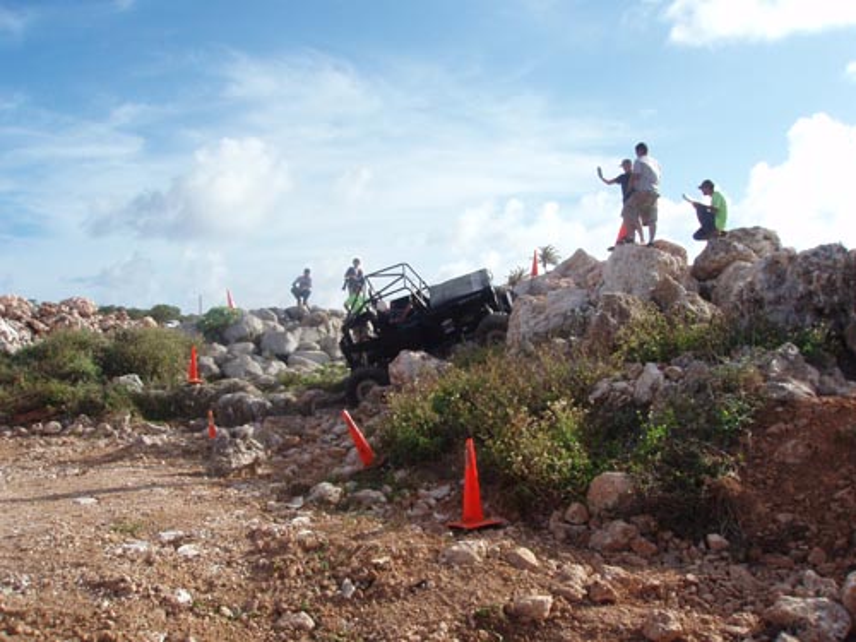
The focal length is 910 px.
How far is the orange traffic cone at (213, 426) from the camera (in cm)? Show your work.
Edges: (212, 410), (212, 439)
Actual size ≈ 36.4 cm
Apparent size = 439 - 410 = 29 px
Depth = focal length · actual size / apparent size = 910 · 36.4 / 29 = 1142.2 cm
